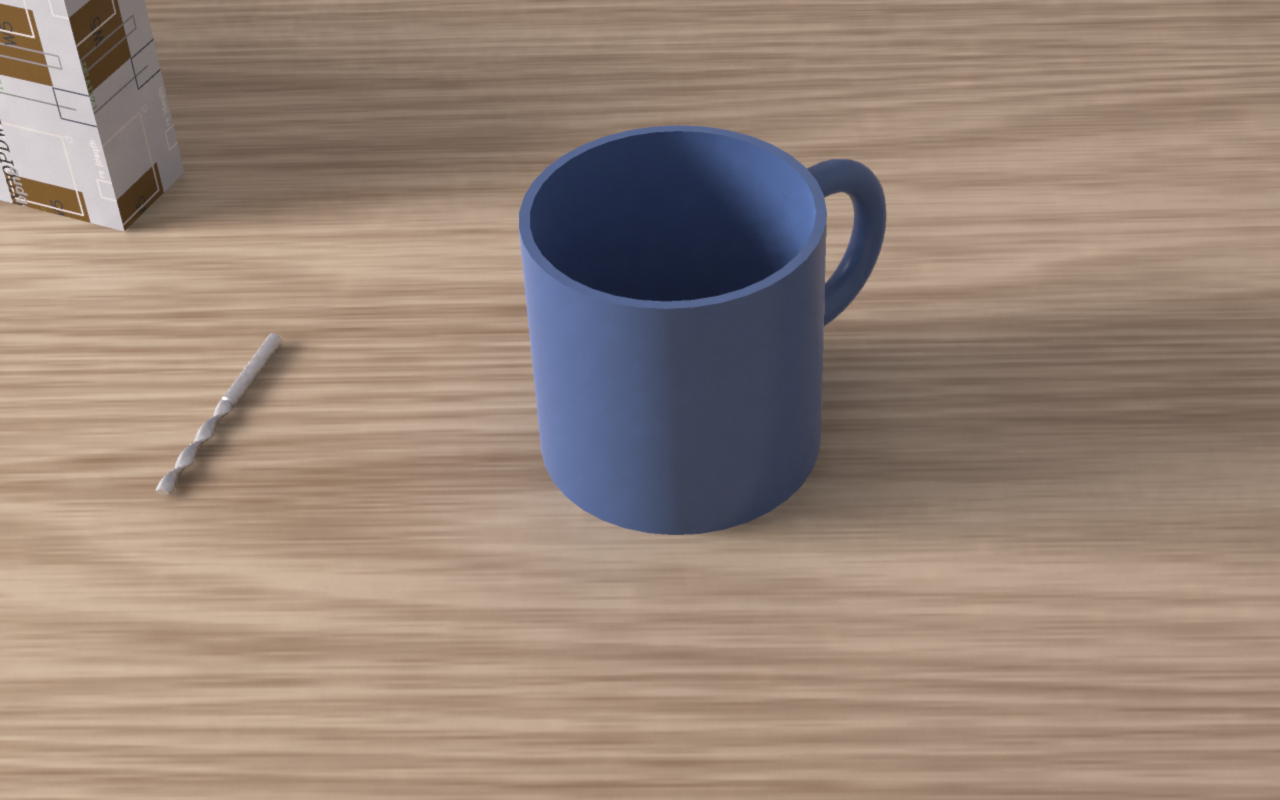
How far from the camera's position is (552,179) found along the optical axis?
0.57 m

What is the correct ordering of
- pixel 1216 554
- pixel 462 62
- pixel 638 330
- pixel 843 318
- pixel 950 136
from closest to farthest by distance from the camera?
pixel 638 330 → pixel 1216 554 → pixel 843 318 → pixel 950 136 → pixel 462 62

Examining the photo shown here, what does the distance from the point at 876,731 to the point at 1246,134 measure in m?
0.30

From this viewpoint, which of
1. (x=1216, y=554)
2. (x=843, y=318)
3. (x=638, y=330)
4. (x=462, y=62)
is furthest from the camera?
(x=462, y=62)

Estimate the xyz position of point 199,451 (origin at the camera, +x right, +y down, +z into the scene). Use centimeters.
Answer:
(-13.3, 1.6, 61.0)

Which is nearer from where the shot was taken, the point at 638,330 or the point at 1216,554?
the point at 638,330

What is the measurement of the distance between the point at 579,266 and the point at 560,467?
61mm

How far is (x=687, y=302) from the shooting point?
0.52 m

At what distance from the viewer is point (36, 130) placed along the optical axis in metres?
0.68

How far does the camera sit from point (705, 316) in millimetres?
522

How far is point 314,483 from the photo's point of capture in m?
0.60

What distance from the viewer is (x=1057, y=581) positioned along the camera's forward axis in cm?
55.5

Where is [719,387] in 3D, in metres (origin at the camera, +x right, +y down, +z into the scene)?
(0.021, -0.003, 0.540)

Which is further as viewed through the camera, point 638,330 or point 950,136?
point 950,136

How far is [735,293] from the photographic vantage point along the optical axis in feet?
1.72

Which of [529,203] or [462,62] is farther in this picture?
[462,62]

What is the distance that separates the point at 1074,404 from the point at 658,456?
13.8 centimetres

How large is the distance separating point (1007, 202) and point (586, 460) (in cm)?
20.3

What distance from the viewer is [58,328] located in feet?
2.15

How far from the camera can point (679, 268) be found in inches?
24.15

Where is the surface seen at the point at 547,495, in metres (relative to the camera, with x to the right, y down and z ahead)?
(-0.027, 0.028, 0.589)

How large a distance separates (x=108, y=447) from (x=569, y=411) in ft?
0.50

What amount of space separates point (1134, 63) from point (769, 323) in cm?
28.3
